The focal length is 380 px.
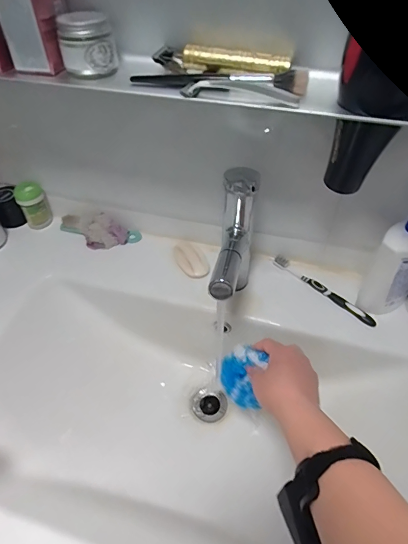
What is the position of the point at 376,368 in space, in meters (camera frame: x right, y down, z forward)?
(0.247, 0.138, 0.540)

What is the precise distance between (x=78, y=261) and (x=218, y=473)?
0.422 metres

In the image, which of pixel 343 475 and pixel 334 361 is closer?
pixel 343 475

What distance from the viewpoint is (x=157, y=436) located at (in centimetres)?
62.5

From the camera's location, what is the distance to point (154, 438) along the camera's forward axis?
2.046 ft

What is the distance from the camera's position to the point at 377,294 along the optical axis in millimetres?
536

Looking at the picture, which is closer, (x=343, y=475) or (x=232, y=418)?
(x=343, y=475)

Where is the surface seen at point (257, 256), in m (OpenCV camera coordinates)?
(0.092, -0.027, 0.654)

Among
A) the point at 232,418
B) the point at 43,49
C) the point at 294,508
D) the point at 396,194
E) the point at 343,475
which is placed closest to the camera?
the point at 343,475

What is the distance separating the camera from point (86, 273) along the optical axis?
662 millimetres

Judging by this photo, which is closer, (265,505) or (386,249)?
(386,249)

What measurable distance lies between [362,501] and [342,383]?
29.3 centimetres

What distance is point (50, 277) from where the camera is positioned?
2.153ft

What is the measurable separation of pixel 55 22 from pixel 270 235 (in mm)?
407

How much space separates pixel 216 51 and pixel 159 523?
22.20 inches

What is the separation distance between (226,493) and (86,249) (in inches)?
18.17

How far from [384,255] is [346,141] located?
6.96 inches

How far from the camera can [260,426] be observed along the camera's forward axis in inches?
23.98

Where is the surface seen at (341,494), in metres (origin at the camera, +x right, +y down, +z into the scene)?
(0.106, 0.172, 0.292)

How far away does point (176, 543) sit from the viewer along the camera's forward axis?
43.9 centimetres

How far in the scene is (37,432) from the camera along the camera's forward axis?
0.579m

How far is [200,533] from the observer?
0.471 metres

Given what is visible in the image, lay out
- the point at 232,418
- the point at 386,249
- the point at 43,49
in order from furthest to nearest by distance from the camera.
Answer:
the point at 232,418 → the point at 386,249 → the point at 43,49
